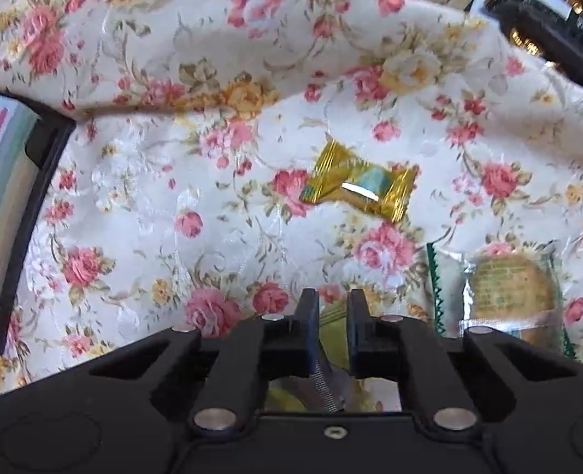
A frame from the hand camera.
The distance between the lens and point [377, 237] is 20 centimeters.
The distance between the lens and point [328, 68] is 18 centimeters.
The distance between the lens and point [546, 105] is 17 centimeters.
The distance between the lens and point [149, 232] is 20 centimeters.
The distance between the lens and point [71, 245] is 20 centimeters.
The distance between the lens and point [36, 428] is 5 centimeters.
